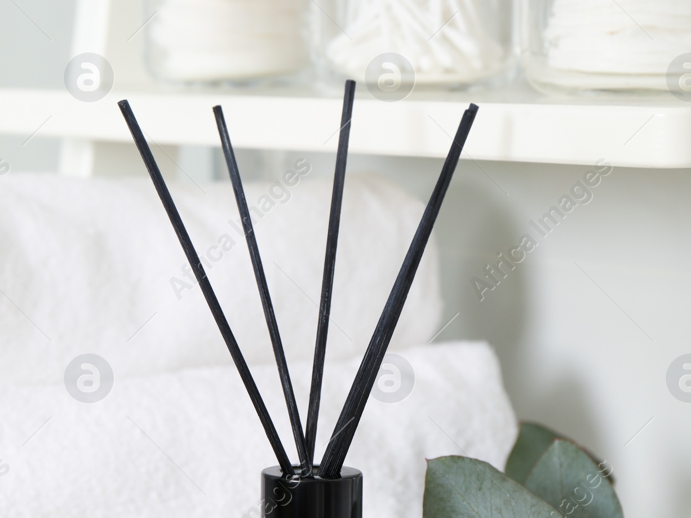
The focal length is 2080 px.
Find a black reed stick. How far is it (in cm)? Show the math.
Position in the image: (327, 273)
Edge pixels: (309, 468), (349, 78)
Size in pixels = √((349 - 309)² + (468 - 78)²) = 392 px
Real size ≈ 12.9 cm
Depth = focal length × real size / size in pixels = 2080 × 12.9 / 392 = 68.4 cm
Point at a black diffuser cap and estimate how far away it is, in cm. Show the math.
Position in the image: (311, 509)
Edge pixels: (262, 506), (361, 510)
Size in pixels = √((361 - 262)² + (510 - 506)²) = 99 px
Real size ≈ 3.1 cm
Depth = focal length × real size / size in pixels = 2080 × 3.1 / 99 = 65.1 cm
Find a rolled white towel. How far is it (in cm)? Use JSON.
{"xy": [88, 277], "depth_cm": 79.3}
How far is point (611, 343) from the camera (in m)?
0.87
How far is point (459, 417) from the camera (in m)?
0.81
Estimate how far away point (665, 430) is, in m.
0.84
